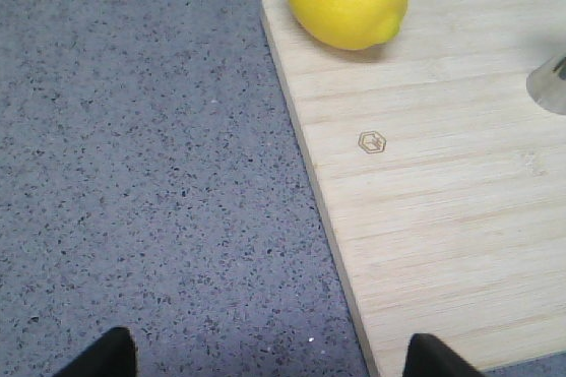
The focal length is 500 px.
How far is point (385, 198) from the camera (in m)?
0.29
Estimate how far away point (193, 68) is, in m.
0.34
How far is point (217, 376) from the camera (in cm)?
25.1
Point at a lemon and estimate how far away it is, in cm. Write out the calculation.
Position in the image: (347, 24)
Edges: (302, 24), (399, 24)
Span in pixels = 399 - 302 = 97 px
True span ≈ 6.0 cm
Depth = focal length × true span / span in pixels = 500 × 6.0 / 97 = 30.9 cm
